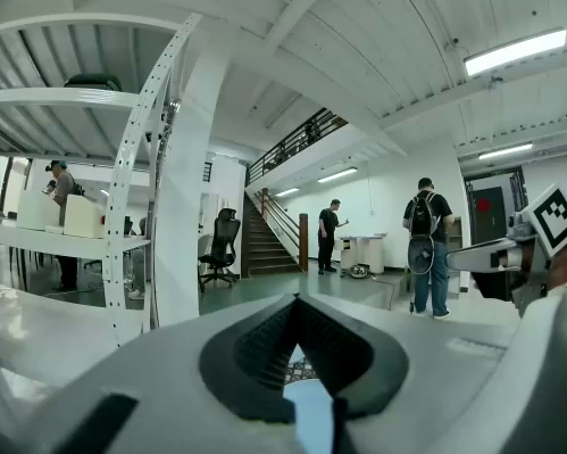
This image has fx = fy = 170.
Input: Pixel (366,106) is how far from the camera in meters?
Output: 1.95 m
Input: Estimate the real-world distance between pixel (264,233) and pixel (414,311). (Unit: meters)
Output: 3.68 m
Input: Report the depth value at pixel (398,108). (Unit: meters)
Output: 1.86 m
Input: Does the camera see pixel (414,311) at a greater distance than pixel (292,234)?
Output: No
